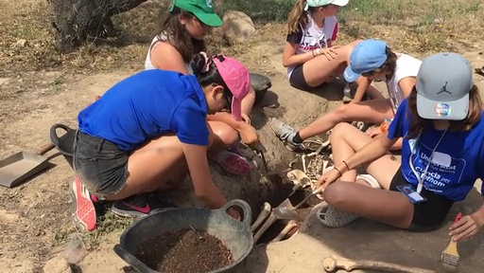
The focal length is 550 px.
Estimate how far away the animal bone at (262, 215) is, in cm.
326.0
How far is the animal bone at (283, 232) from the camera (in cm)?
320.5
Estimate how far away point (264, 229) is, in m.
3.219
